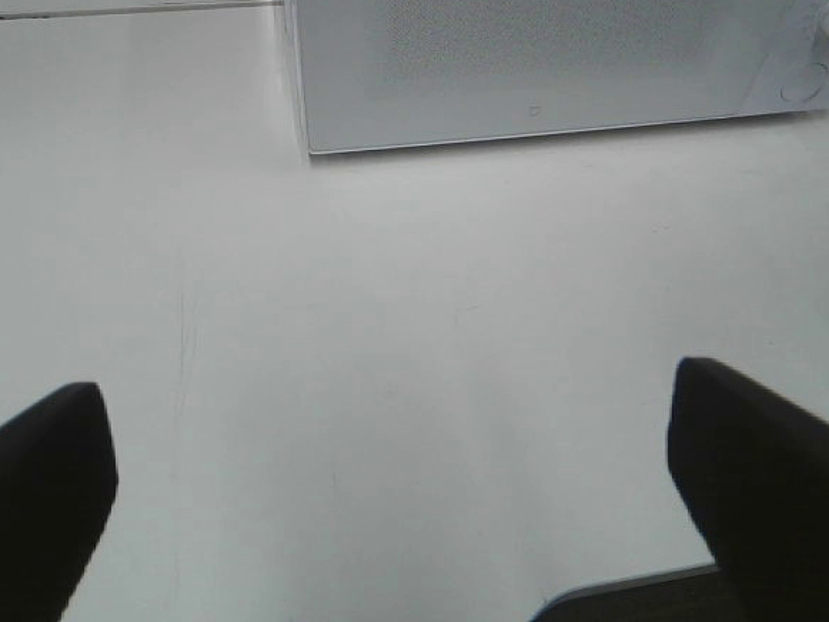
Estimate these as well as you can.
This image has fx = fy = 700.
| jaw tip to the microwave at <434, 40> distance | 16in. |
